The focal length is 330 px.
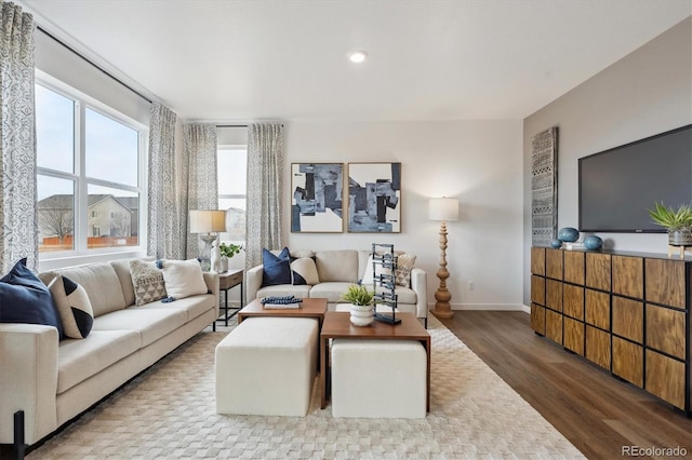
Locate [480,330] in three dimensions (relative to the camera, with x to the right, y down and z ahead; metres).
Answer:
(1.52, 1.14, 3.72)

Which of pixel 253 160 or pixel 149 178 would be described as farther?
pixel 253 160

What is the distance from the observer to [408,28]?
8.27ft

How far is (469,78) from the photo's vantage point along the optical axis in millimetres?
3367

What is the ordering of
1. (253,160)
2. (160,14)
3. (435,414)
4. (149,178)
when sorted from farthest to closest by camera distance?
(253,160) > (149,178) > (160,14) > (435,414)

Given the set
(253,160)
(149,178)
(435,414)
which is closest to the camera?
(435,414)

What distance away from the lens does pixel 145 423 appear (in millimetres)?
1916

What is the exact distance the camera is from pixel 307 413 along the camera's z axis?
201cm

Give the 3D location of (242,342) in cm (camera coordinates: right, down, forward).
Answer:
(-63, 69, 202)

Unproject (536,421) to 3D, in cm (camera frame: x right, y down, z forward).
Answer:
(113, 113, 194)

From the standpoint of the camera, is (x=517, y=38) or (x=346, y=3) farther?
(x=517, y=38)

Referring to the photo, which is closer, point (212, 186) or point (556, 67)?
point (556, 67)

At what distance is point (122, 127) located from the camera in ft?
12.5

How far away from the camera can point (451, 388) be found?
7.71ft

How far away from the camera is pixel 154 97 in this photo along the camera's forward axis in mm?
3953

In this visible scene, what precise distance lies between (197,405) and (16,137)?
7.23 feet

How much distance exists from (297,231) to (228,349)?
2815 mm

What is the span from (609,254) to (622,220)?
56 cm

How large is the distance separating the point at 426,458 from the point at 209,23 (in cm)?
317

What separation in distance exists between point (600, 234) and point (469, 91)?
2.01m

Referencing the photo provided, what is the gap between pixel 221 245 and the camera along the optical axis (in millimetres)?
4316

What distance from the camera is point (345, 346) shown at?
6.59 feet

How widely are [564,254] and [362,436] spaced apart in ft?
8.15
